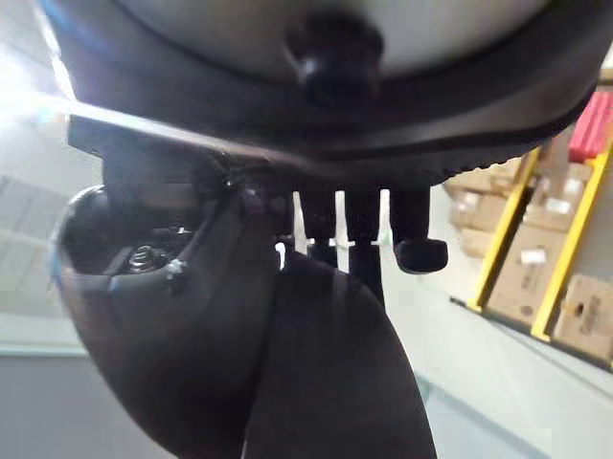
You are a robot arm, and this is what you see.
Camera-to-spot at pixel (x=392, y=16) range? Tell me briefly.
I'd estimate 43 millimeters.
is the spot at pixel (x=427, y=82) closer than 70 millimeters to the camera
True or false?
true
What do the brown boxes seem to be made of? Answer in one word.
Cardboard
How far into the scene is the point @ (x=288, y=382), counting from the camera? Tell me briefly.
Looks like 56 millimeters.
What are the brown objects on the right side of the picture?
They are boxes stored on a shelving rack.
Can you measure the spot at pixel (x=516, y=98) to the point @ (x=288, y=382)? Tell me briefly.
About 69 millimeters.
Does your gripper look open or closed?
The gripper looks closed, with its dark fingers together.
